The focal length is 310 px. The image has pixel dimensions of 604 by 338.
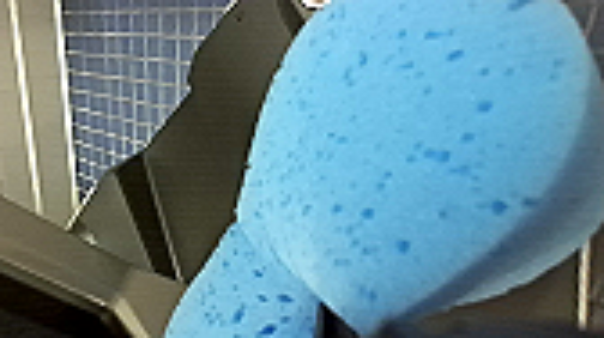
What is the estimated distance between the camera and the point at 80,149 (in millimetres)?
1002

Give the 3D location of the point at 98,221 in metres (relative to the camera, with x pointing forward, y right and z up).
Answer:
(0.459, -0.286, -0.073)

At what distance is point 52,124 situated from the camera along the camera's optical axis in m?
0.96

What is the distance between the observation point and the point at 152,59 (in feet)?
2.48

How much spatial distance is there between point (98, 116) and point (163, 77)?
314mm

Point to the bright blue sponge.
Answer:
[422,170]

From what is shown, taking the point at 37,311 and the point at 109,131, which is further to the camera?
the point at 109,131

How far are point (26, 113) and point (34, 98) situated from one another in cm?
4.7

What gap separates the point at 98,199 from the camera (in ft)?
1.49

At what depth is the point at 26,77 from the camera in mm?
886

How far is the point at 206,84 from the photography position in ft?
1.09

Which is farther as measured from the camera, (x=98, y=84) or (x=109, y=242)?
(x=98, y=84)

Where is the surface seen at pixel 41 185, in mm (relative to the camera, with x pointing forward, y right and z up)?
(967, -782, -42)

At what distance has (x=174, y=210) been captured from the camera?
40.8cm

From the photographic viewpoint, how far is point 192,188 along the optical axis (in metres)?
0.38

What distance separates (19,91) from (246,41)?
3.101 feet

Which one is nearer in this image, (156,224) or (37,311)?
(37,311)

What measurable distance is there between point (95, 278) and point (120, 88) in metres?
0.77
